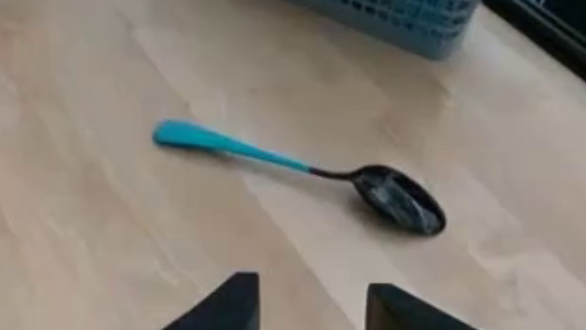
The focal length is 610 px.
* **viewer distance to pixel (310,134):** 428 mm.
* **pixel (107,12) depth from viewpoint:** 492 mm.
* **pixel (186,321) depth from viewpoint:** 82 mm.
* **camera-to-pixel (61,51) distance:** 455 mm.
* **farther one between pixel (384,300) and pixel (314,149):** Pixel (314,149).
* **pixel (384,300) to pixel (186,321) dist:** 31 mm.
* **pixel (384,64) camera range:** 488 mm.
